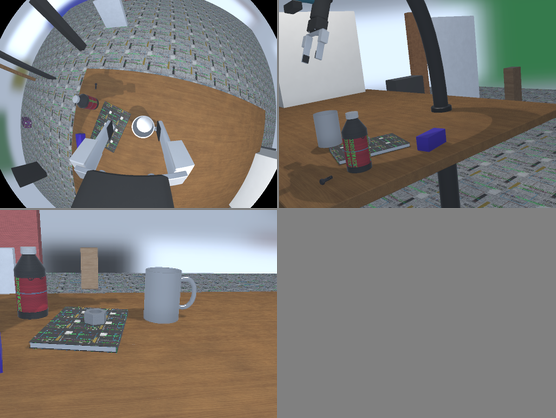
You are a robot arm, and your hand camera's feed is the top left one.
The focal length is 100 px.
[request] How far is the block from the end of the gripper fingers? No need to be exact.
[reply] About 41 centimeters
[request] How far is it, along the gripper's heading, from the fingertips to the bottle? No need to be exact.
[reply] About 20 centimeters
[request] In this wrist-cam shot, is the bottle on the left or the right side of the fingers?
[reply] Left
